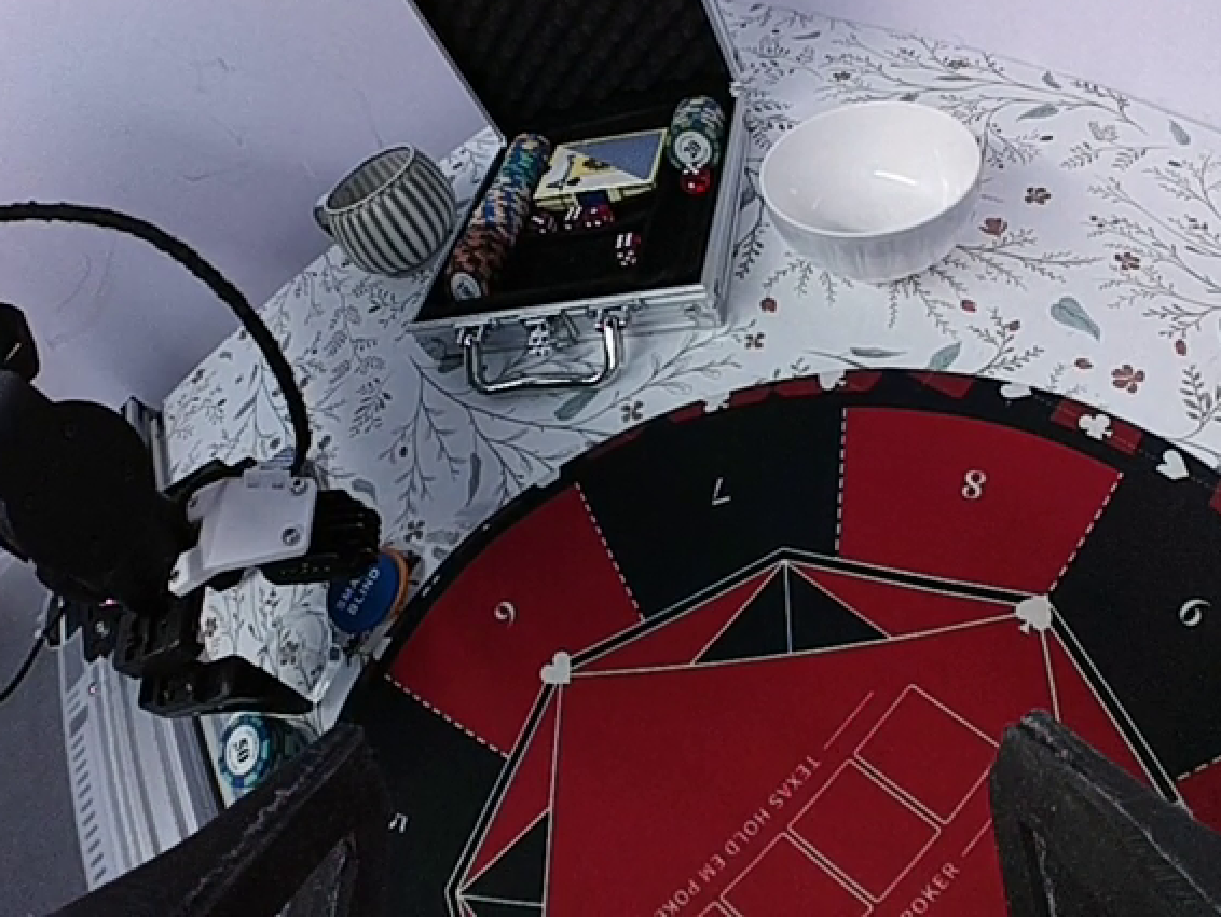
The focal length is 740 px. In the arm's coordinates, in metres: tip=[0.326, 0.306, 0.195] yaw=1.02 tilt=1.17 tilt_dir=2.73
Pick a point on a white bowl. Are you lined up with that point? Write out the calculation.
White bowl: at (870, 188)
Where the gripper would land if it went straight down: (841, 852)
Error right in the image: about 0.068 m
Error up in the image: about 0.321 m
Image right, in the arm's axes = (cos(yaw), sin(yaw)) = (cos(1.02), sin(1.02)) = (0.523, 0.852)
Image up, in the arm's axes = (-sin(yaw), cos(yaw)) = (-0.852, 0.523)
Move = error right * image right + error up * image up = 0.068 * (0.523, 0.852) + 0.321 * (-0.852, 0.523) = (-0.238, 0.226) m
New position = tip + move = (0.326, 0.306) + (-0.238, 0.226) = (0.088, 0.532) m
Distance to move = sqrt((-0.238)^2 + 0.226^2) = 0.328 m
Lined up (within 0.02 m)? 0.328 >= 0.02, so no
